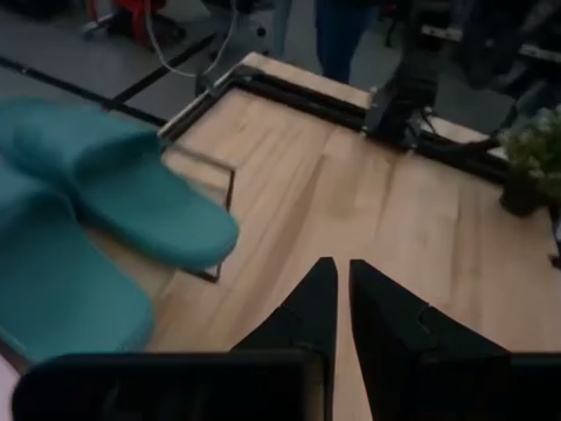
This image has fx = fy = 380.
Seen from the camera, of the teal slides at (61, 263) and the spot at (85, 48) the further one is the spot at (85, 48).
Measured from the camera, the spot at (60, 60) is 231 centimetres away.
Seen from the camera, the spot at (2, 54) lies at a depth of 226 centimetres.
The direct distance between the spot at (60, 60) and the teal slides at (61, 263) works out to 246 centimetres.
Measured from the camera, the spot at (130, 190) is 38 centimetres away.
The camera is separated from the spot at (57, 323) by 29 centimetres.
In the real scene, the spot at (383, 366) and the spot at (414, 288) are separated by 53 centimetres, point to point.
